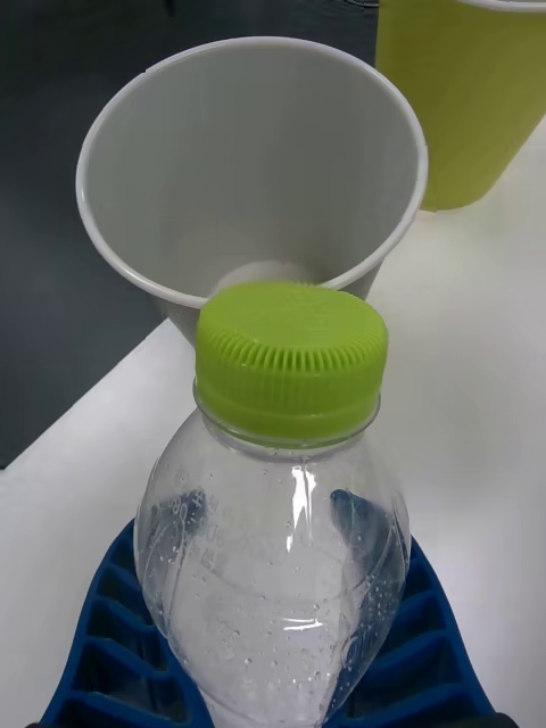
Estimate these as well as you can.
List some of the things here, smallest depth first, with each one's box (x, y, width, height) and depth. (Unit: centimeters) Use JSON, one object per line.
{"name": "yellow paper cup", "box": [377, 0, 169, 210], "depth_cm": 34.8}
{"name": "white paper cup", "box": [76, 38, 352, 302], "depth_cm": 37.6}

